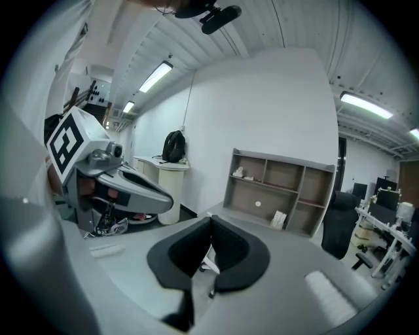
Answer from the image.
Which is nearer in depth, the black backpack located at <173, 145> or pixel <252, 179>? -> pixel <252, 179>
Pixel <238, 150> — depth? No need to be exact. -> 102 cm
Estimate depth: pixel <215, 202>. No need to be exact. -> 119 cm
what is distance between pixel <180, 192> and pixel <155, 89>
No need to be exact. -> 300 cm
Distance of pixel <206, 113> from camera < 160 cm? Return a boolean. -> true
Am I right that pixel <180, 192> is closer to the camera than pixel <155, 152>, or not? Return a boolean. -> true
